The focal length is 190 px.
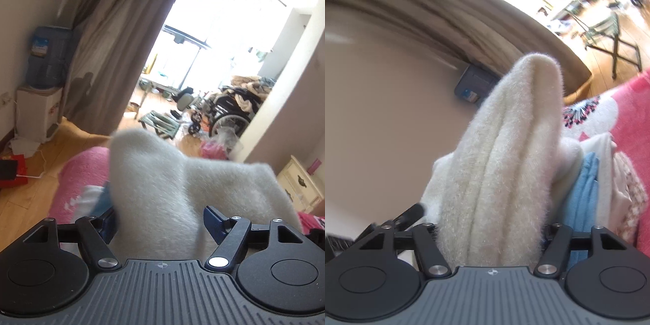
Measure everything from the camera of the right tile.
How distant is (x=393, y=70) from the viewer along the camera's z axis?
91.3 cm

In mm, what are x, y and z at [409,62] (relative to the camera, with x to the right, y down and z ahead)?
(-493, -637, 984)

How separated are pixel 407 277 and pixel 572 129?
378 millimetres

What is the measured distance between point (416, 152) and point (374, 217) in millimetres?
381

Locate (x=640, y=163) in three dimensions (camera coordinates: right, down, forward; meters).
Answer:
(0.219, -0.003, 0.201)

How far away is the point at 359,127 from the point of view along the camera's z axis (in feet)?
2.481

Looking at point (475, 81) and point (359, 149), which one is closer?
point (359, 149)

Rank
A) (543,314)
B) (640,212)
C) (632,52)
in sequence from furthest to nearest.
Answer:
1. (632,52)
2. (640,212)
3. (543,314)

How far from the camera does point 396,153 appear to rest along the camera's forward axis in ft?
2.734

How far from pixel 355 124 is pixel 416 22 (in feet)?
2.280

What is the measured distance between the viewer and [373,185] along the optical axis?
2.422 ft

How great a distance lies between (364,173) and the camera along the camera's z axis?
0.727 meters

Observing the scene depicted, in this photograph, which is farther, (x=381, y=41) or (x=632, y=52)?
(x=381, y=41)

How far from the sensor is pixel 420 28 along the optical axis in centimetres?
87.4

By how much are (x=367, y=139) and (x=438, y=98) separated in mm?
479

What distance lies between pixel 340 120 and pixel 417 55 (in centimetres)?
64.8

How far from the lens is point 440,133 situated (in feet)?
3.264

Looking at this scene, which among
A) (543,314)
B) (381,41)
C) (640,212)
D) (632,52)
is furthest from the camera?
(381,41)

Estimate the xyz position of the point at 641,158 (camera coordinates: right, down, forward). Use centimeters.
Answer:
(22.3, -1.0, 20.1)

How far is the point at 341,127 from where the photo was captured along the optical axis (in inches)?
27.57

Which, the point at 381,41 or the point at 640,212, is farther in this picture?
the point at 381,41

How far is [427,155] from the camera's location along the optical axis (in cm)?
91.7

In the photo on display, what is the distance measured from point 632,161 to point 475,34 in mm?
1031
